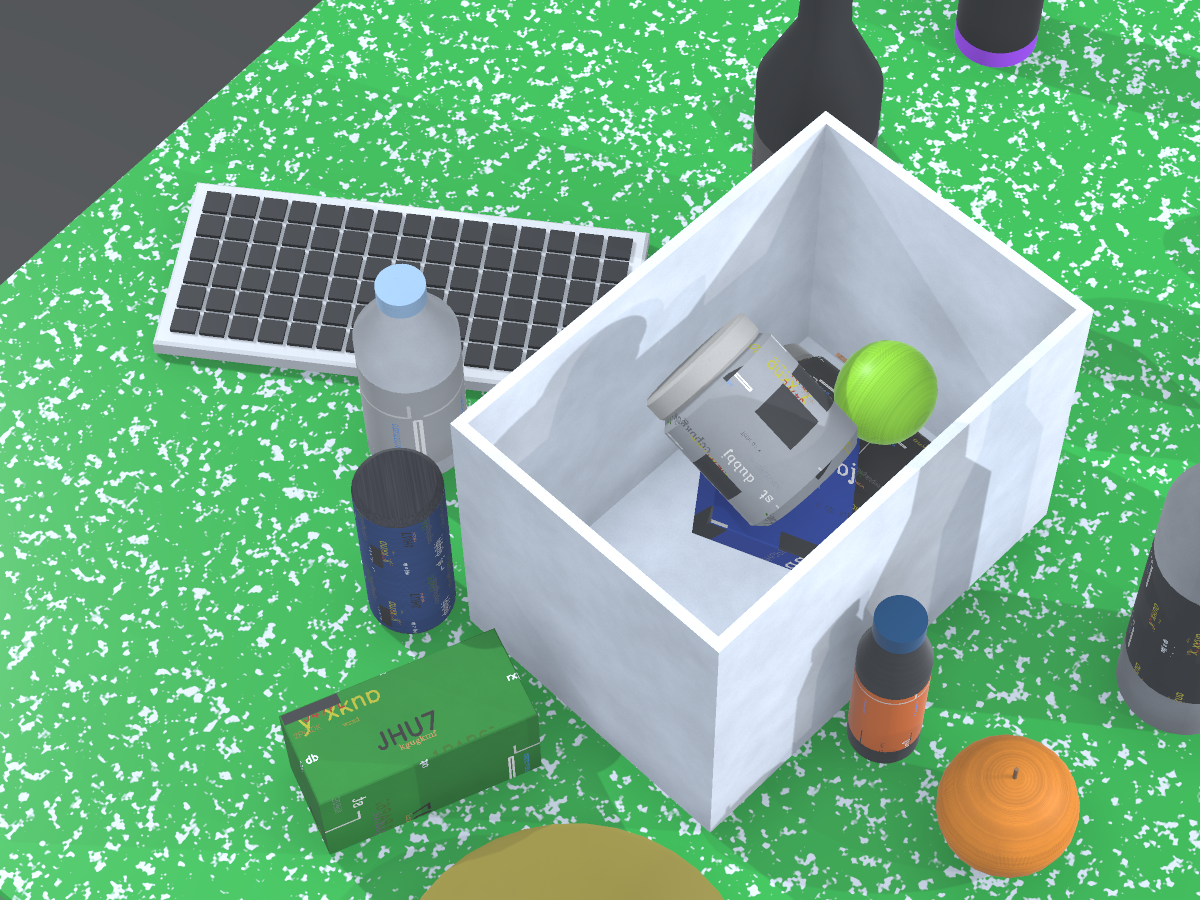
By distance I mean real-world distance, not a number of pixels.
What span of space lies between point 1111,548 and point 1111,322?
16.8 cm

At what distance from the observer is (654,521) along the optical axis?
179.2 cm

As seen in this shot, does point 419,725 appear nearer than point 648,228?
Yes

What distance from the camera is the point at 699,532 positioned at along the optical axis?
1.653 m

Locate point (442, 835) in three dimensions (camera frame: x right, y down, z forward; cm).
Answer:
(-9.1, 22.3, 168.5)

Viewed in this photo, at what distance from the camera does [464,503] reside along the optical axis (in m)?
1.637

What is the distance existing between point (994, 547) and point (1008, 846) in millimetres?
214

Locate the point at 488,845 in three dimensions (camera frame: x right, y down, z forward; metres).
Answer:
(-0.063, 0.225, 1.658)

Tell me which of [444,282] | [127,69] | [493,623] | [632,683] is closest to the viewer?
[632,683]

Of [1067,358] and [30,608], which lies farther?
[30,608]

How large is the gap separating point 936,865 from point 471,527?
330mm

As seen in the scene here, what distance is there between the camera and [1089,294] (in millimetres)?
1882

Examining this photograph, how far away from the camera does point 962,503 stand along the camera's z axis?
165.2 cm

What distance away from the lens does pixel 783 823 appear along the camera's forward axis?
1.687 m

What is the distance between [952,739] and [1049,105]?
484 millimetres

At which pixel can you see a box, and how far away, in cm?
(412, 740), 164.3 cm

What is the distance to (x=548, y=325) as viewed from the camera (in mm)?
1857

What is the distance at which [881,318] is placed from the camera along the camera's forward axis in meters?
1.778
